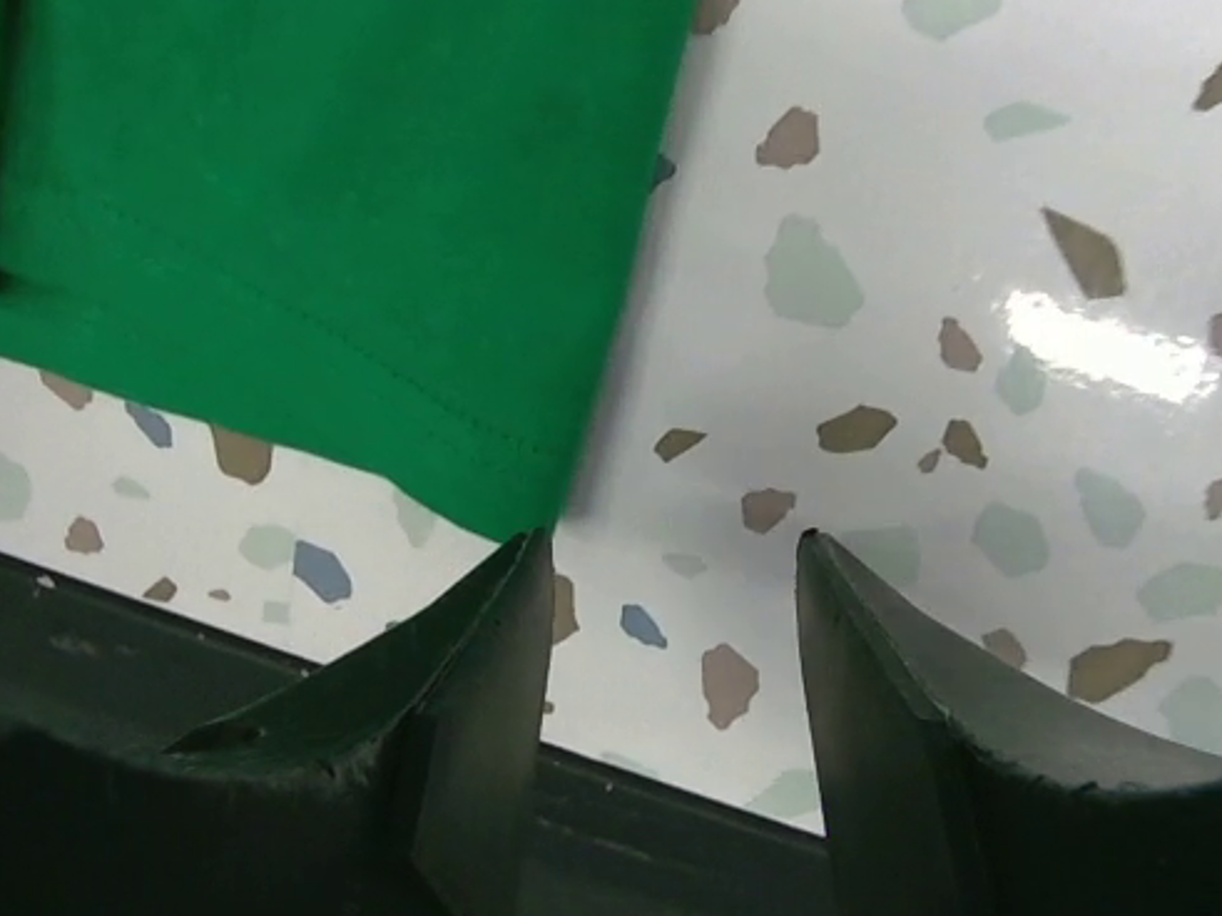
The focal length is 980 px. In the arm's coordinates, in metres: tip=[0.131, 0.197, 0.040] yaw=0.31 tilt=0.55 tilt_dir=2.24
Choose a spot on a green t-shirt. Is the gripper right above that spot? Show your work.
Green t-shirt: pixel (267, 123)
Going straight down, the gripper lands at: (714, 469)
Gap right in the image ≈ -0.078 m
Gap up in the image ≈ 0.061 m
Image right, in the arm's axes = (cos(yaw), sin(yaw)) = (cos(0.31), sin(0.31)) = (0.952, 0.305)
Image up, in the arm's axes = (-sin(yaw), cos(yaw)) = (-0.305, 0.952)
Move = gap right × image right + gap up × image up = -0.078 × (0.952, 0.305) + 0.061 × (-0.305, 0.952) = (-0.093, 0.034) m
Goal = tip + move = (0.131, 0.197) + (-0.093, 0.034) = (0.038, 0.231) m
Length of the move = √((-0.093)² + 0.034²) = 0.099 m
Lined up (within 0.02 m)? 0.099 ≥ 0.02, so no
